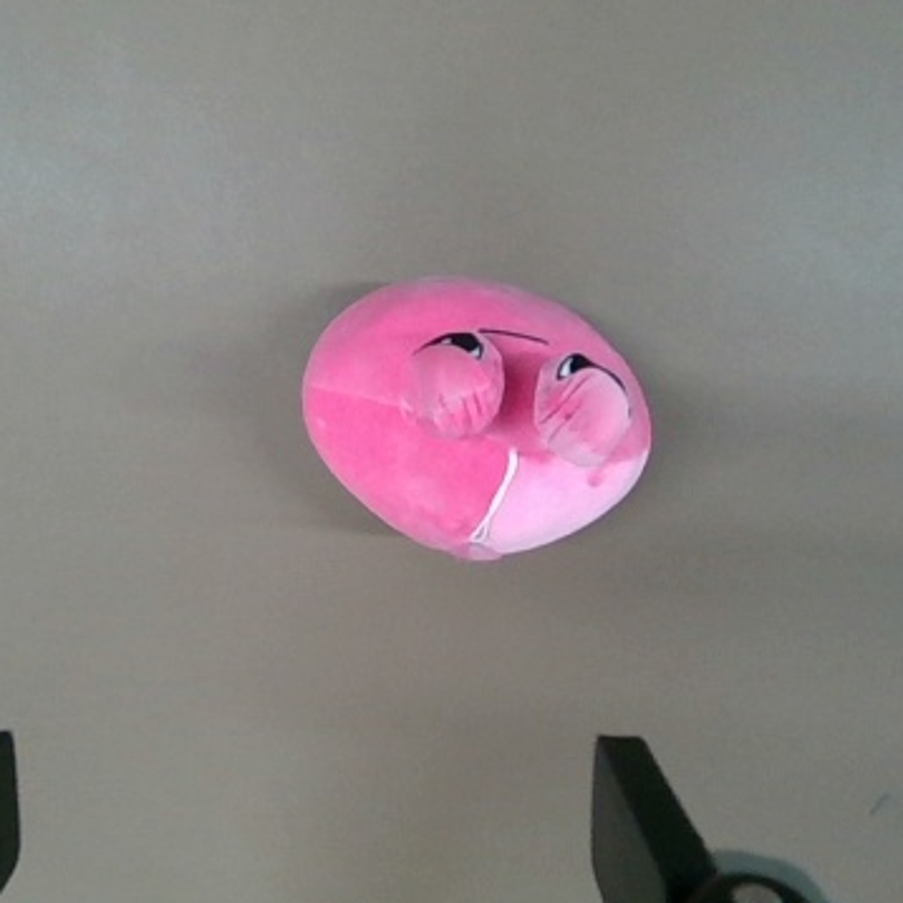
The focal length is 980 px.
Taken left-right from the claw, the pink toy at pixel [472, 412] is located 5.6cm right.
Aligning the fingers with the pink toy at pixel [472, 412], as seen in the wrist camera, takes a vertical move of 4.4cm up.
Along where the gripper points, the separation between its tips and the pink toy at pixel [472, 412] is 26.7cm.
